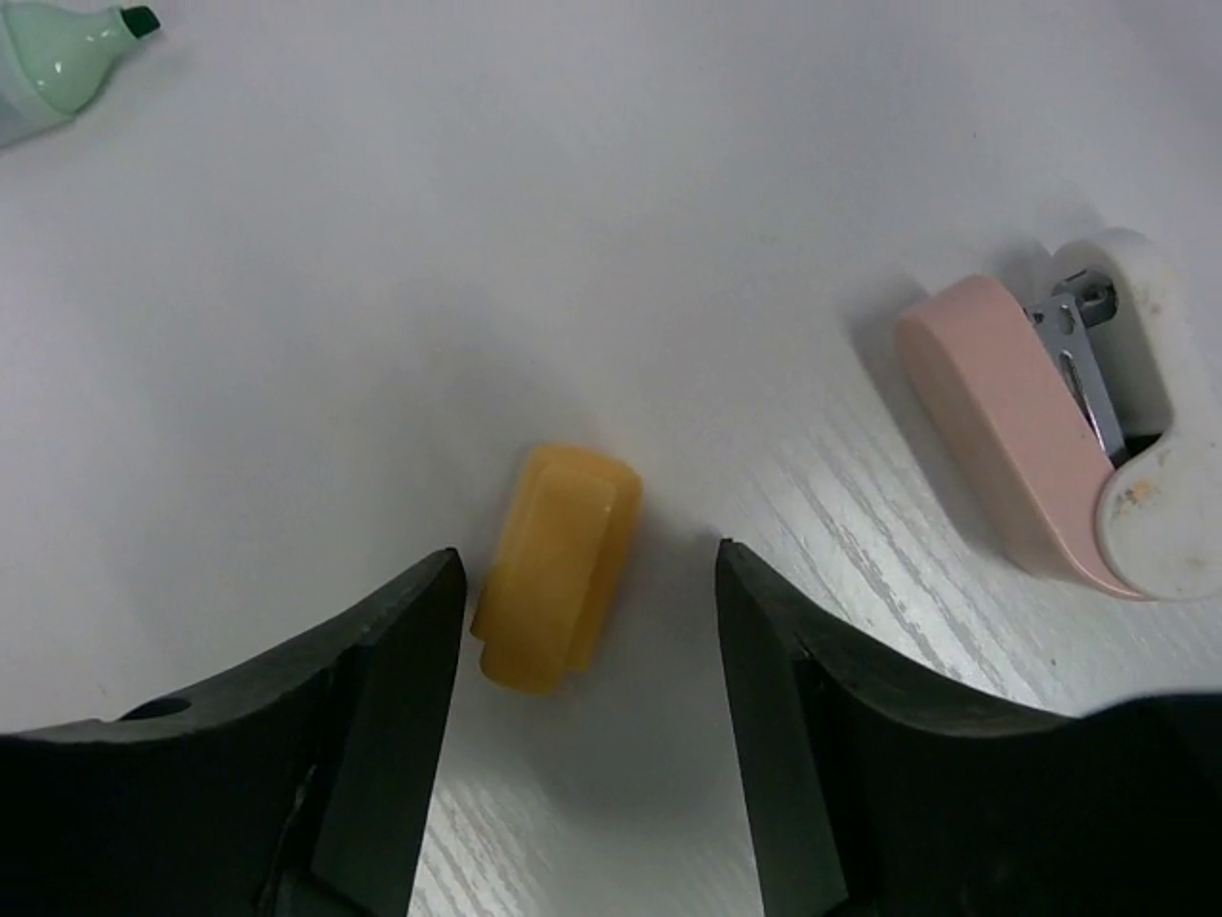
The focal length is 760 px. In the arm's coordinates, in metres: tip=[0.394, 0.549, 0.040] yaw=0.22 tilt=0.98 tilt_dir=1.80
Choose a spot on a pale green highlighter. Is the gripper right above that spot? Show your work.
Pale green highlighter: at (58, 52)
Spot straight below the gripper: (588, 561)
Offset right in the image ≈ -0.103 m
Offset up in the image ≈ 0.101 m
Image right, in the arm's axes = (cos(yaw), sin(yaw)) = (cos(0.22), sin(0.22)) = (0.976, 0.218)
Image up, in the arm's axes = (-sin(yaw), cos(yaw)) = (-0.218, 0.976)
Move = offset right · image right + offset up · image up = -0.103 · (0.976, 0.218) + 0.101 · (-0.218, 0.976) = (-0.123, 0.076) m
Goal = tip + move = (0.394, 0.549) + (-0.123, 0.076) = (0.271, 0.625) m
Length of the move = √((-0.123)² + 0.076²) = 0.145 m
Lined up (within 0.02 m)? 0.145 ≥ 0.02, so no
